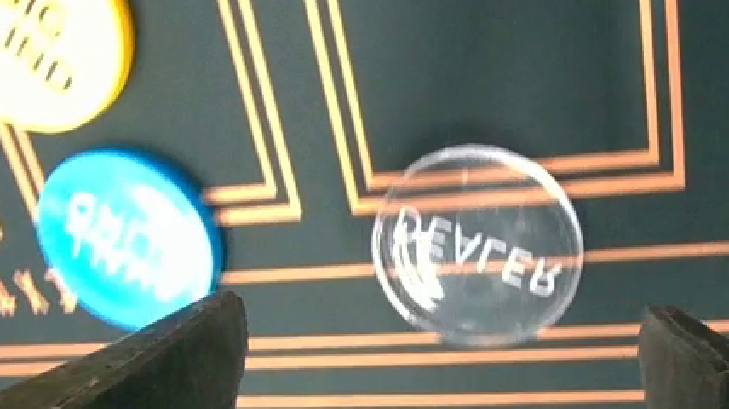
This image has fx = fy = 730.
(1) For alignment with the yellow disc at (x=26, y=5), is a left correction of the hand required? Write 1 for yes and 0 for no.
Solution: 1
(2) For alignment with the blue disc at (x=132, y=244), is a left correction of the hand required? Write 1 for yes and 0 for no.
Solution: 1
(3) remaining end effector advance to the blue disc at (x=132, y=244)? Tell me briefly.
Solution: Still 35 mm.
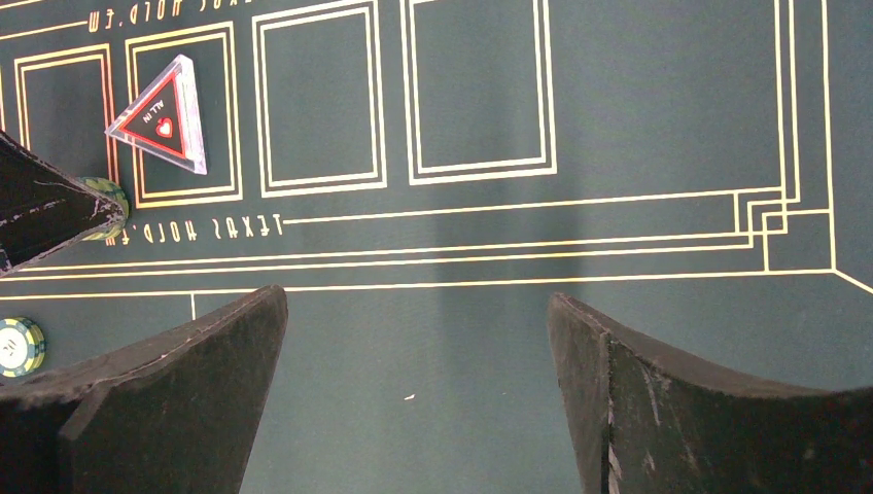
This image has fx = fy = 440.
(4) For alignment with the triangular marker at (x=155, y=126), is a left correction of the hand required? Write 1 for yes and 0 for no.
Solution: 1
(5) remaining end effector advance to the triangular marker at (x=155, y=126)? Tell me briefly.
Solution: Still 143 mm.
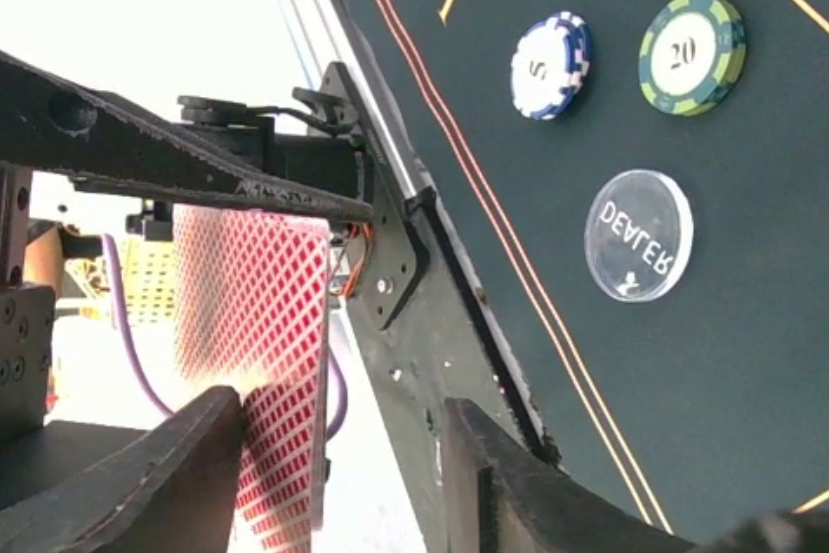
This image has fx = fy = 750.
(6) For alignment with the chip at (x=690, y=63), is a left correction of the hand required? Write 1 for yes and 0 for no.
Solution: 0
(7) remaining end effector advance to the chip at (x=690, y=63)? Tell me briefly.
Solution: Still 149 mm.
